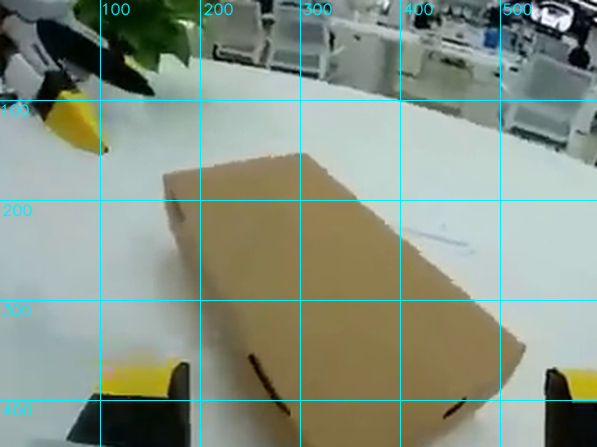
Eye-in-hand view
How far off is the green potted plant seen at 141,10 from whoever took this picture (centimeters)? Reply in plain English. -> 55.9 cm.
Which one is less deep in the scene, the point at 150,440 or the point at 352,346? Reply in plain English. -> Looks like the point at 150,440.
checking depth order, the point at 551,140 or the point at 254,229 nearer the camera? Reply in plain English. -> The point at 254,229, I think.
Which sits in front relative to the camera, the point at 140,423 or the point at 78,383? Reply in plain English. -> The point at 140,423.
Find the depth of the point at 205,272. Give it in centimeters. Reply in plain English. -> Roughly 24.6 cm from the viewpoint.
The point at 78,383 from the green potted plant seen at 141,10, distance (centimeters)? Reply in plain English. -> About 60.4 cm.
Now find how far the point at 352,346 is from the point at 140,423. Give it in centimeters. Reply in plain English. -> 14.3 cm
